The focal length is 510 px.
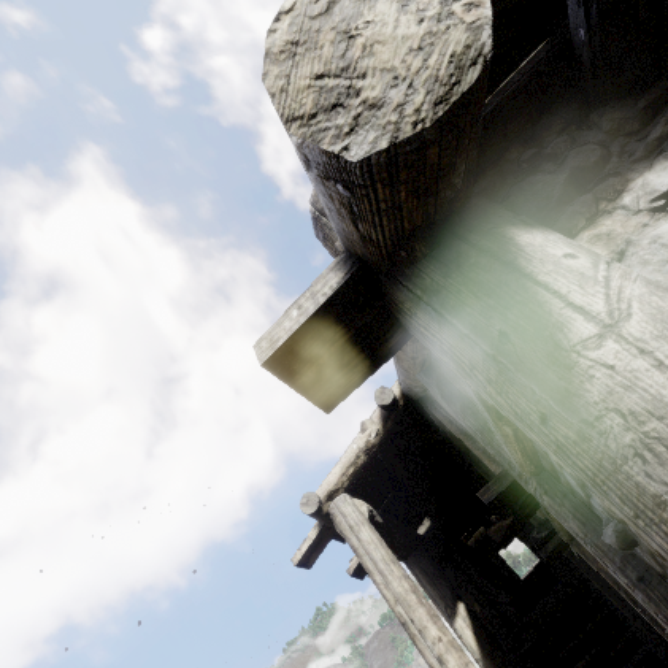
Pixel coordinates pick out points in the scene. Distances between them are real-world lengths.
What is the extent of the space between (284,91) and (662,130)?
4.19 ft

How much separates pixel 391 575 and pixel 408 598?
36 centimetres

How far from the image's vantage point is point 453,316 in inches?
60.8

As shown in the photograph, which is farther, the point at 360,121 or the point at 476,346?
the point at 476,346

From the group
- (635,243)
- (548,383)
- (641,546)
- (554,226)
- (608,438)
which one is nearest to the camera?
(608,438)

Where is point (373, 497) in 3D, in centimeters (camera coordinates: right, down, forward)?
(71, 282, 853)

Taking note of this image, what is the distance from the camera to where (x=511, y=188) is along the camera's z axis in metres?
1.85

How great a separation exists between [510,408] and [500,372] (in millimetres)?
123

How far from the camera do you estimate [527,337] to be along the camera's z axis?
1318mm

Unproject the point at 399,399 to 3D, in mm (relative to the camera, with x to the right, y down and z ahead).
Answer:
(1000, 982, 7457)

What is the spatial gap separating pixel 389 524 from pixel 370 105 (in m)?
7.32

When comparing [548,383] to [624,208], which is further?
[624,208]

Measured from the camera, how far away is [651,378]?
1073 millimetres

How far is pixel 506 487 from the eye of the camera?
152 inches

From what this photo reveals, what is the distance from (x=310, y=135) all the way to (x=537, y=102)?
1194 millimetres

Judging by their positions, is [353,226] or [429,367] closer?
[353,226]

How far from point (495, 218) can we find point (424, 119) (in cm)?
63

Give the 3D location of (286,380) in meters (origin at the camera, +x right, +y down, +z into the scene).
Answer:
(-0.17, 0.18, 1.90)

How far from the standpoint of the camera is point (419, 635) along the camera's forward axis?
5.62 meters

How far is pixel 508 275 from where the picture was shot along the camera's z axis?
4.66 feet

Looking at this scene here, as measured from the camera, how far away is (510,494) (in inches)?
156

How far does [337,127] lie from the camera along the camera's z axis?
3.85ft

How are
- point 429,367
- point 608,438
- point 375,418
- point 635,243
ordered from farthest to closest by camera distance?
point 375,418
point 429,367
point 635,243
point 608,438
